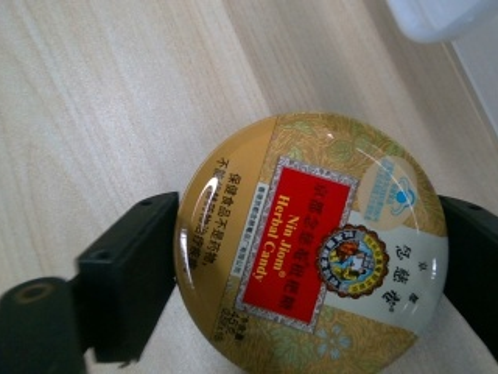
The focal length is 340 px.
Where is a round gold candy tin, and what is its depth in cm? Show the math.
Location: (310, 245)
Edge pixels: (176, 243), (445, 243)
Size in the image = 445 − 176 = 269 px
True size ≈ 6.0 cm
Distance from the camera = focal length × true size / size in the image = 340 × 6.0 / 269 = 7.6 cm
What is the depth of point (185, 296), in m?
0.07
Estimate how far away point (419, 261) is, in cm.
7.3
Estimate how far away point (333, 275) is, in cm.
7.4
